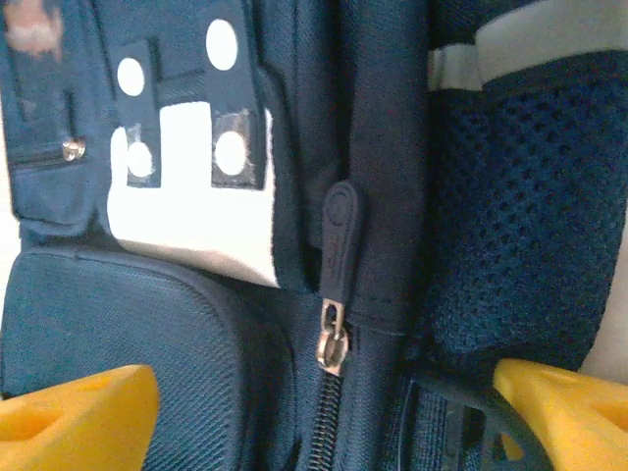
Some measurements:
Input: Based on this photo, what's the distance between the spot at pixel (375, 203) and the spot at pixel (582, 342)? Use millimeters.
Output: approx. 58 mm
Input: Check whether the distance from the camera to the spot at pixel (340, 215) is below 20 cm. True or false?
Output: true
